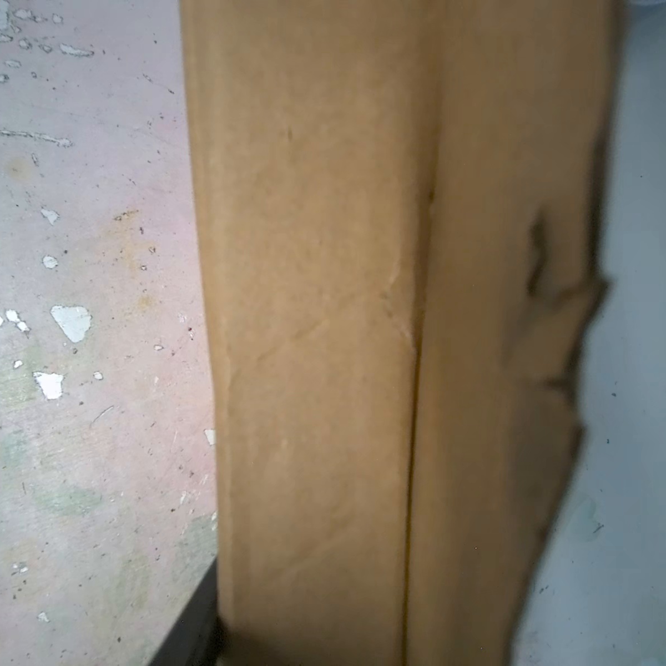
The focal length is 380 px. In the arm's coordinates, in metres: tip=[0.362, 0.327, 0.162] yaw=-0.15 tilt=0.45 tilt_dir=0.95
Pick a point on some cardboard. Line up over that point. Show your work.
Cardboard: at (372, 232)
Going straight down, the gripper lands at: (259, 418)
Offset right in the picture ≈ 0.006 m
Offset up in the picture ≈ 0.070 m
Picture right, in the arm's axes = (cos(yaw), sin(yaw)) = (cos(-0.15), sin(-0.15)) = (0.989, -0.149)
Picture up, in the arm's axes = (-sin(yaw), cos(yaw)) = (0.149, 0.989)
Move = offset right · picture right + offset up · picture up = 0.006 · (0.989, -0.149) + 0.070 · (0.149, 0.989) = (0.016, 0.068) m
Target = tip + move = (0.362, 0.327) + (0.016, 0.068) = (0.378, 0.395) m
Distance to move = √(0.016² + 0.068²) = 0.070 m
Lined up before moving (within 0.02 m)? 0.070 ≥ 0.02, so no
